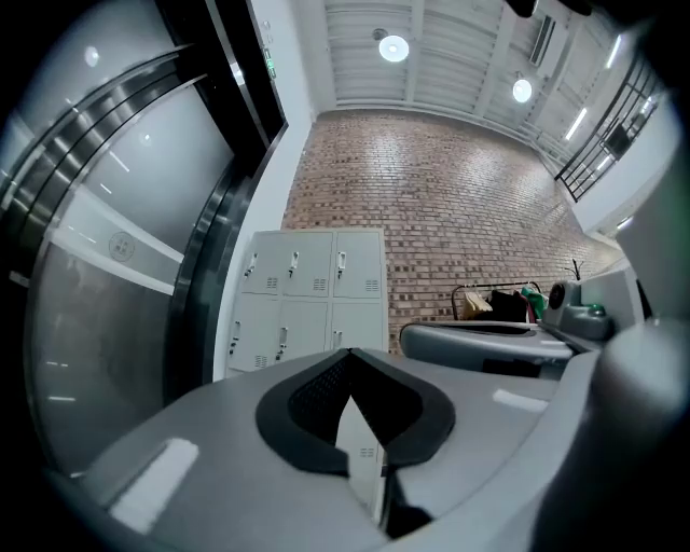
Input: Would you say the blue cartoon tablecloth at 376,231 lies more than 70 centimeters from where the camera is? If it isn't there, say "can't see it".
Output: can't see it
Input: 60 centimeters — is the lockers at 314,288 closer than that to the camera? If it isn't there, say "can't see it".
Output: no
